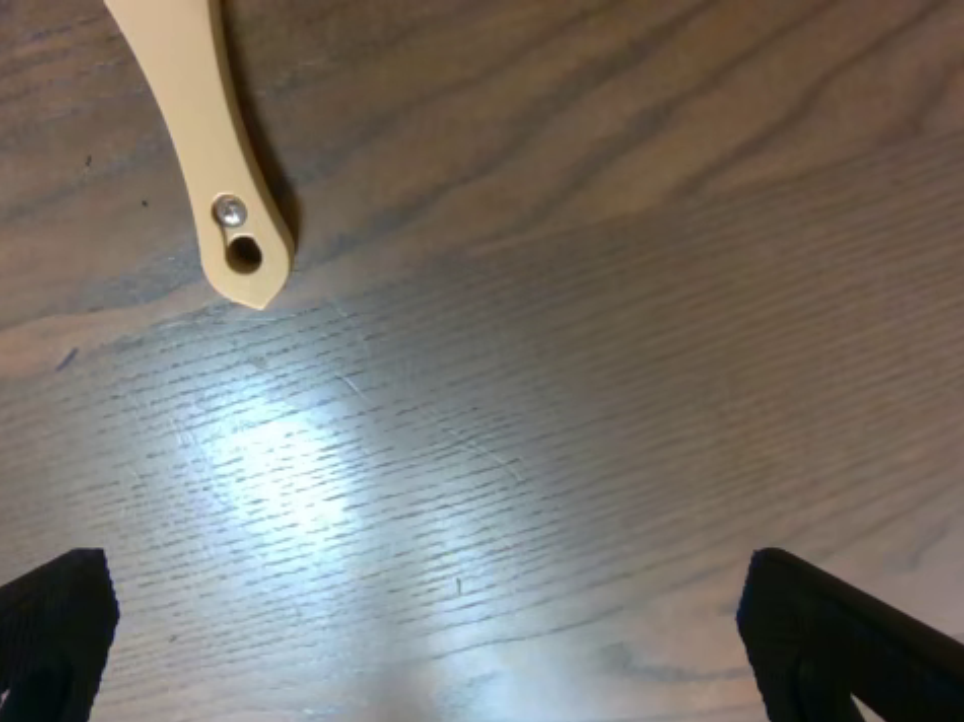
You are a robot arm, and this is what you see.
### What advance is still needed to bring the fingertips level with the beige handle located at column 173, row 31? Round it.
11 cm more.

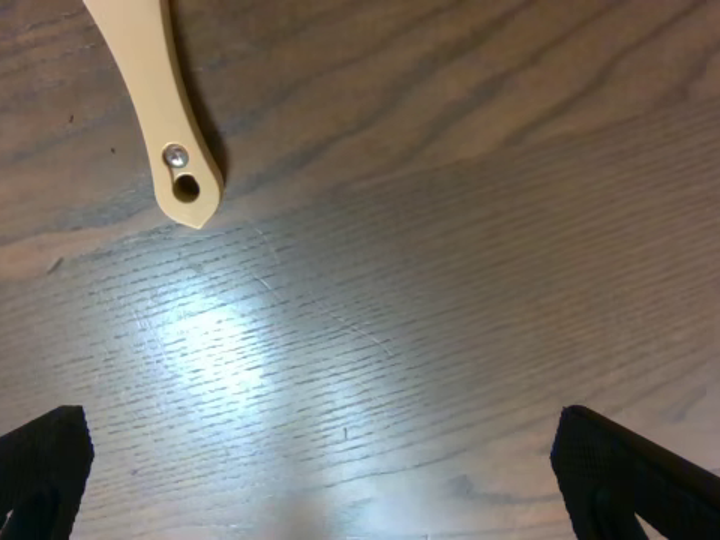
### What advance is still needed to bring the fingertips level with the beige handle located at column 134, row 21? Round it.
11 cm more.

